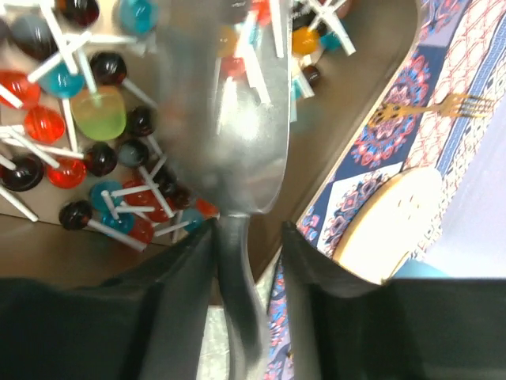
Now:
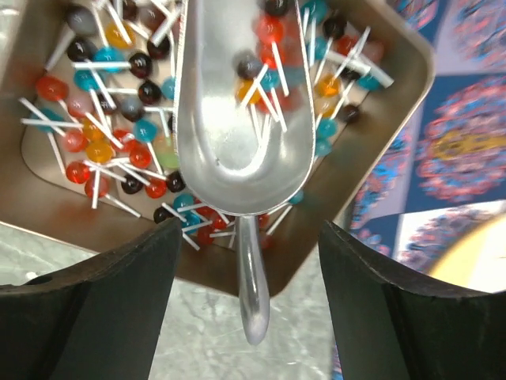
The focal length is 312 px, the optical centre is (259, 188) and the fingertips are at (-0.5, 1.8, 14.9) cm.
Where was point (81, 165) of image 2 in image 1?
out of view
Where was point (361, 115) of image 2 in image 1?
[322, 79]
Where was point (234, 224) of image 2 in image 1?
[176, 213]
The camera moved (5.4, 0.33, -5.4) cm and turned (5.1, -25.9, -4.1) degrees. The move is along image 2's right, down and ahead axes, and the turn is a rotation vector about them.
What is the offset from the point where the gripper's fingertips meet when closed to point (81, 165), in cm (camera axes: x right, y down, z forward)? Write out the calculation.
Same point in image 1: out of view, so can't triangulate
Depth ≈ 19.4 cm
Right of the camera = (x - centre x) × depth / focal length = (81 - 259) × 19.4 / 312 = -11.1 cm
Down from the camera = (y - centre y) × depth / focal length = (165 - 188) × 19.4 / 312 = -1.4 cm
Offset = (right, down, depth) - fingertips = (-11.1, -1.4, 19.4) - (-0.5, 1.8, 14.9) = (-10.6, -3.2, 4.5) cm
Between the fingers? no
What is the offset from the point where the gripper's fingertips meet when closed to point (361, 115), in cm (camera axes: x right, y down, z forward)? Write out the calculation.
Same point in image 1: (322, 79)
Lens distortion: small
Corrected for the turn = (322, 79) rotated by (-5.1, 25.9, 4.1) degrees = (501, 100)
Disparity in x = 501 - 361 = 140 px
Pixels from centre = 501 - 259 = 242 px
Depth = (focal length × move right - pixels from centre × move ahead) / disparity = (312 × 5.4 - 242 × (-5.4)) / 140 = (1684.8 - (-1306.8)) / 140 = 2991.6 / 140 = 21.4 cm
Right of the camera = (x - centre x) × depth / focal length = (361 - 259) × 21.4 / 312 = 7.0 cm
Down from the camera = (y - centre y) × depth / focal length = (115 - 188) × 21.4 / 312 = -5.0 cm
Offset = (right, down, depth) - fingertips = (7.0, -5.0, 21.4) - (-0.5, 1.8, 14.9) = (7.5, -6.8, 6.5) cm
Between the fingers? no
